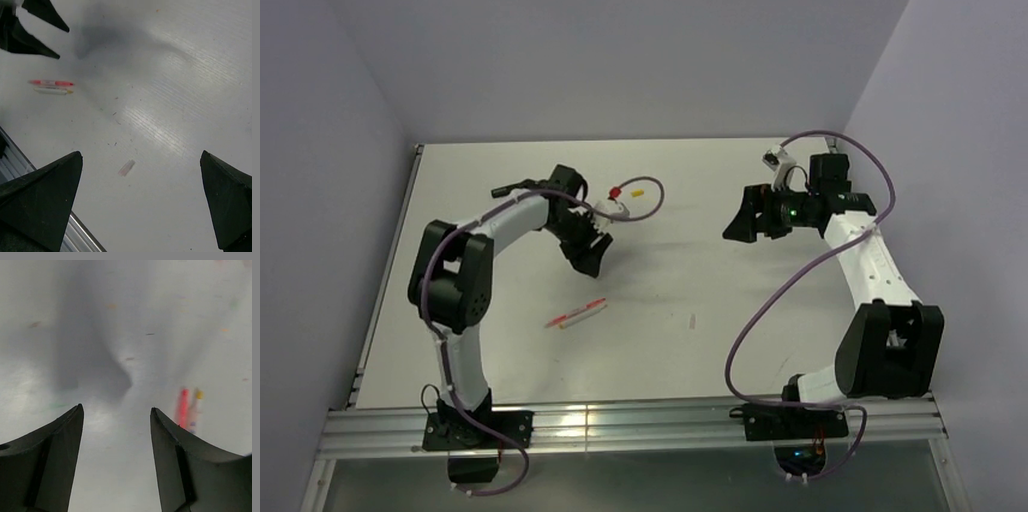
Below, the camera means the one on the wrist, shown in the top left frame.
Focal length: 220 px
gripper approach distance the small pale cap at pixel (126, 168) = 10 centimetres
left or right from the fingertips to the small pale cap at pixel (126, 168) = left
